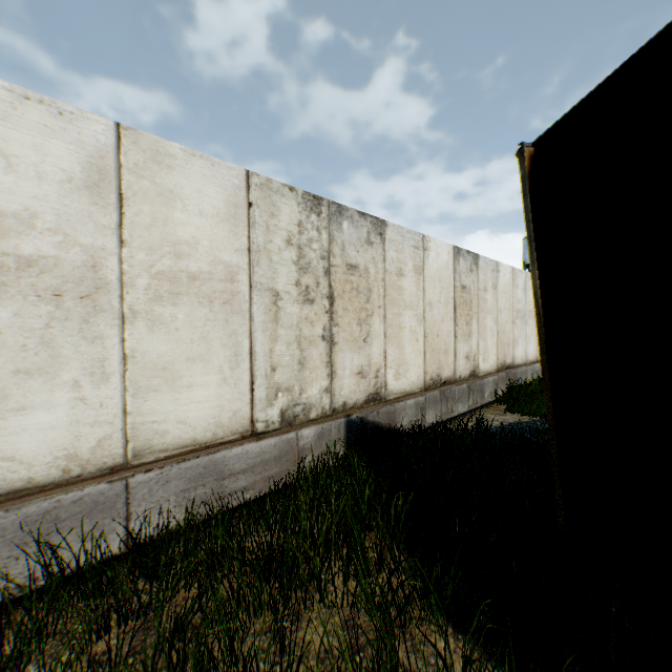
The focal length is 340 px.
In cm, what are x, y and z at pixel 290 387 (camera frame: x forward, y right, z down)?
(413, -56, 64)

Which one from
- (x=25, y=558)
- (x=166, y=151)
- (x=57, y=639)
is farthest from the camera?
(x=166, y=151)

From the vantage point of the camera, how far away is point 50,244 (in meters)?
2.54

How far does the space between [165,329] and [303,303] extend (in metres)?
1.69

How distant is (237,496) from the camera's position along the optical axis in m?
3.55

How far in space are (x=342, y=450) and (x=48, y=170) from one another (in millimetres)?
4173

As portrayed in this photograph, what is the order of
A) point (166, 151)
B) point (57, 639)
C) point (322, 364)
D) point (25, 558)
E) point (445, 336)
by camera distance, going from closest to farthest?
point (57, 639)
point (25, 558)
point (166, 151)
point (322, 364)
point (445, 336)

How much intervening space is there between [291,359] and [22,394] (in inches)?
95.5

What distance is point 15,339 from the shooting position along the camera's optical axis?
2.40m

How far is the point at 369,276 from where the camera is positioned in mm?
5180

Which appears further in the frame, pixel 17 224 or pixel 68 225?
pixel 68 225

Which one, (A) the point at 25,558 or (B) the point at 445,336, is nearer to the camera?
(A) the point at 25,558

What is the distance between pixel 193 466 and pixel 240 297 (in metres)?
1.77

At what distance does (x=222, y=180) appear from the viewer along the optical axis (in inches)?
137

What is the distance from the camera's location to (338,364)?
472cm

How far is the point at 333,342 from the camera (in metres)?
4.64

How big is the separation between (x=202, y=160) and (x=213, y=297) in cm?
136

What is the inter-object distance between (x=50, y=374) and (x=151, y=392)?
0.73 metres

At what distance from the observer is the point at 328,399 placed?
458 cm

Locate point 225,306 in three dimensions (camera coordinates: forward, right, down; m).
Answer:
(3.53, -1.16, -0.31)

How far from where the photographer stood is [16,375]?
2408 millimetres

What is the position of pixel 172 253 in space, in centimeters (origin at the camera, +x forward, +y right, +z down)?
(315, -153, -77)

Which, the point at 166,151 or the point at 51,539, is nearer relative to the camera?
the point at 51,539
